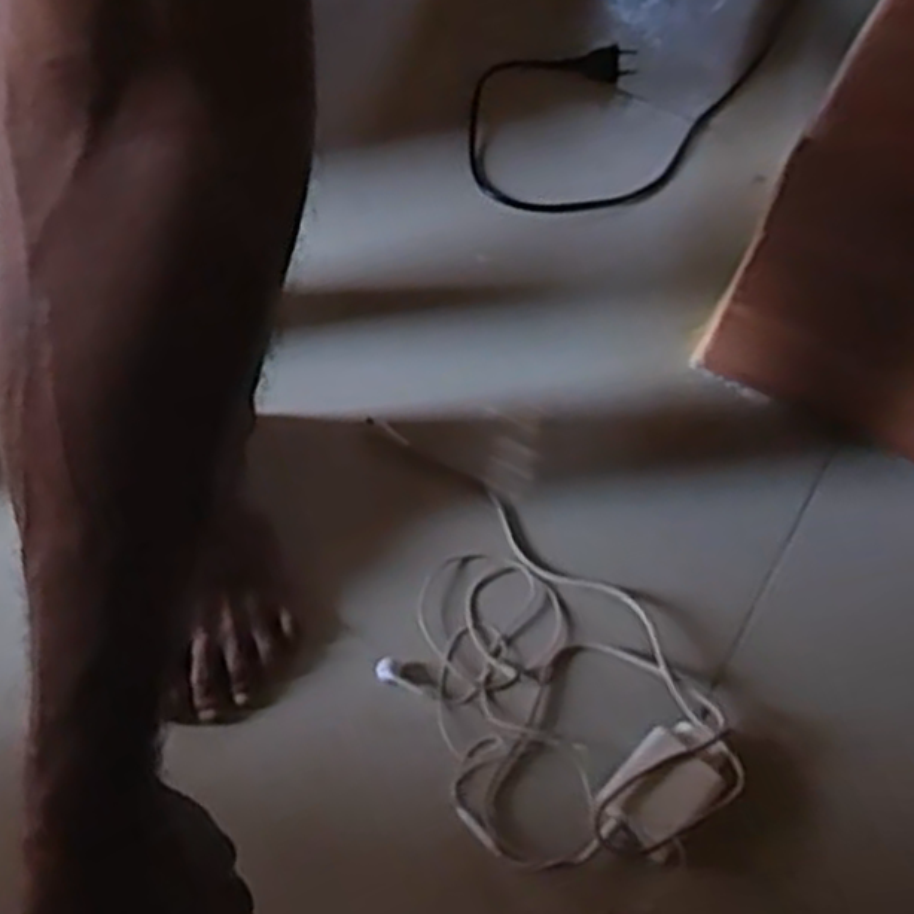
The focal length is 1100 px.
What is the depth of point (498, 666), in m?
0.72
